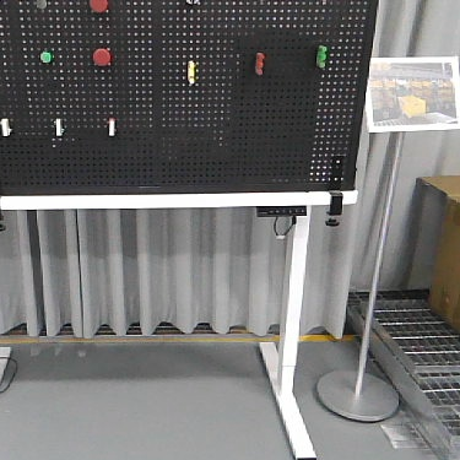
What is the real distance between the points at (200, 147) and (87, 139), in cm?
28.1
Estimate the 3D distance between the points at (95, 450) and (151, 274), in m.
0.749
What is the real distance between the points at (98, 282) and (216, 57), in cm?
123.4
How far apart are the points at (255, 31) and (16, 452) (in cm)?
144.1
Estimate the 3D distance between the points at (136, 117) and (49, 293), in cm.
113.0
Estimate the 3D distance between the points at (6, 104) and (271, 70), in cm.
63.6
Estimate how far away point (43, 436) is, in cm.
199.3
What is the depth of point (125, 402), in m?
2.108
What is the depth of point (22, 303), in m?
2.481
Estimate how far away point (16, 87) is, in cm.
142.5
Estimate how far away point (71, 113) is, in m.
1.414
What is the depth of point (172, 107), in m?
1.447
